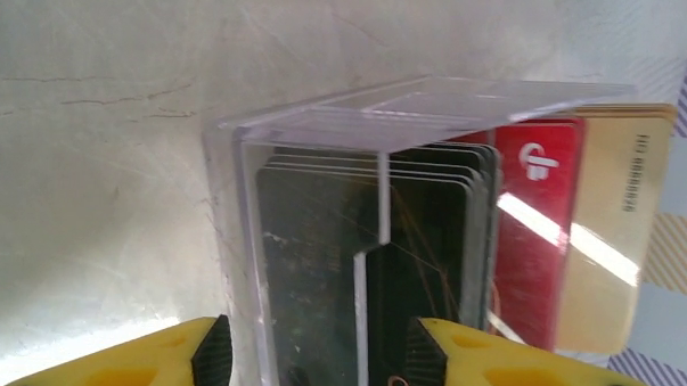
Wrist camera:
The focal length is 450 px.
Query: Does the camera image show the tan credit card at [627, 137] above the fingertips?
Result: Yes.
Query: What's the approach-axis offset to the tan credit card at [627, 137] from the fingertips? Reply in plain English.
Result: Looking down the gripper's axis, the fingertips are behind the tan credit card at [627, 137] by 2.2 in.
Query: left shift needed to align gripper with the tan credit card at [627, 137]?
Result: No.
